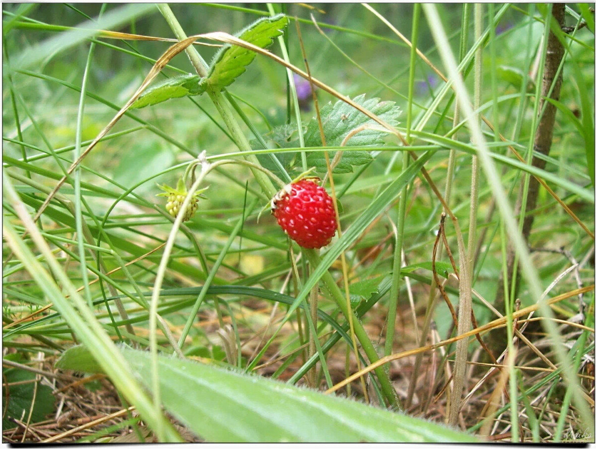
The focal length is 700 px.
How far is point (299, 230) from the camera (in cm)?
12.7
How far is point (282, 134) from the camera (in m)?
0.16
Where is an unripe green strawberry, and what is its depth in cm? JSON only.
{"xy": [179, 199], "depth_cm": 12.8}
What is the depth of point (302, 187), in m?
0.13
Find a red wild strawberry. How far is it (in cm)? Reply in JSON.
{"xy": [306, 213], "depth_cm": 12.6}
